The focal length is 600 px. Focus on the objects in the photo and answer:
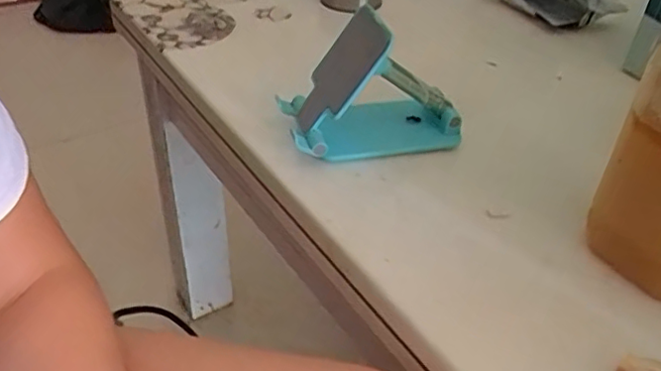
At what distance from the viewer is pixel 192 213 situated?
2.525ft

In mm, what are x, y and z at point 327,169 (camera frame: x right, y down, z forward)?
(-2, -11, 415)

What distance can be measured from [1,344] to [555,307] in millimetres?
284

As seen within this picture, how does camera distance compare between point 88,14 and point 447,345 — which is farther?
point 88,14

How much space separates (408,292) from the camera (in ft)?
1.082

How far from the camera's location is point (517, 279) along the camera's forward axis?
1.134ft

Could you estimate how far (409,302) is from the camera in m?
0.323

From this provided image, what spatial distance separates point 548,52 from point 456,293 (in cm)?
46.0

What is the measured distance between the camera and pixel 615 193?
1.142 ft

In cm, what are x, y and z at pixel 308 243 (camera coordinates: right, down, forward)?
(-1.4, 3.8, 39.6)

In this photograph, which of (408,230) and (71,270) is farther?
(408,230)

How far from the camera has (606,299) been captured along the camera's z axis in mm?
334

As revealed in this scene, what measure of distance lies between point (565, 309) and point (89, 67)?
5.011 feet

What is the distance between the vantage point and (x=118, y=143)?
1.589m

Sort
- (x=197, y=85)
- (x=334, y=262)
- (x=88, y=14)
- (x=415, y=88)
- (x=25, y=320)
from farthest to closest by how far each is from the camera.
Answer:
(x=88, y=14), (x=197, y=85), (x=415, y=88), (x=334, y=262), (x=25, y=320)

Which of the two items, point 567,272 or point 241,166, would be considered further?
point 241,166

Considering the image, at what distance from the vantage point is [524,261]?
1.174 feet

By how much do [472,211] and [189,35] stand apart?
32.8 cm

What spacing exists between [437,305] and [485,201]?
3.90 inches

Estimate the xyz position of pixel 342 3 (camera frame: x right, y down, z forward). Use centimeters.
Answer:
(1.2, -18.8, 61.9)

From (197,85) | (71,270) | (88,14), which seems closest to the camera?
(71,270)

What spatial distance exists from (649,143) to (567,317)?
10.2cm

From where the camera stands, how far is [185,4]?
0.627 metres
